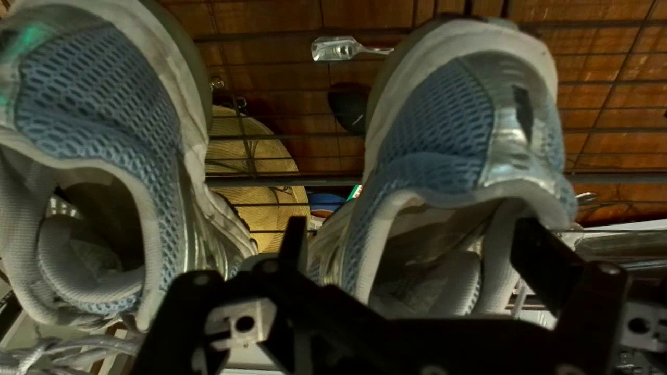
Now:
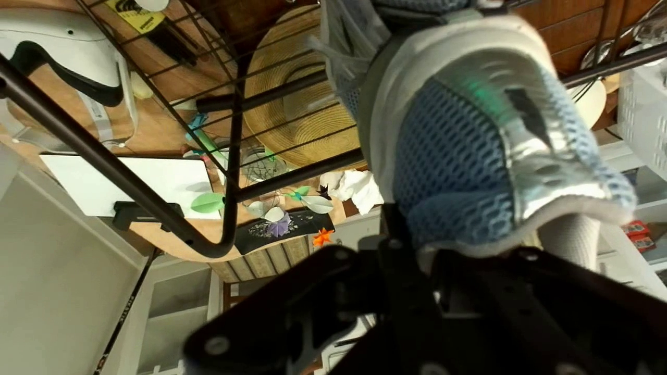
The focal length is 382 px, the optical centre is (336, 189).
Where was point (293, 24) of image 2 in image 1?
hidden
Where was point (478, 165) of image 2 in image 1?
moved
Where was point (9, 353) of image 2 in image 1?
out of view
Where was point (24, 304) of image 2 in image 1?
out of view
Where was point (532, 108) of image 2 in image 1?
moved
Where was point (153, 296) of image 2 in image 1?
hidden
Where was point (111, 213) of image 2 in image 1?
out of view
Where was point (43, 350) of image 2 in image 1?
out of view
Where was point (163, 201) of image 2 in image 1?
out of view
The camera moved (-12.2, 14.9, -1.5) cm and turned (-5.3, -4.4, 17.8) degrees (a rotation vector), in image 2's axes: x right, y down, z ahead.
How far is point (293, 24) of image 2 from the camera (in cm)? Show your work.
Same point in image 1: hidden, so can't triangulate
Depth by eye ≈ 57.6 cm
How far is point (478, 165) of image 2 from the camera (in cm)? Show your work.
Same point in image 1: it moved, so can't triangulate
Depth by eye ≈ 11.9 cm
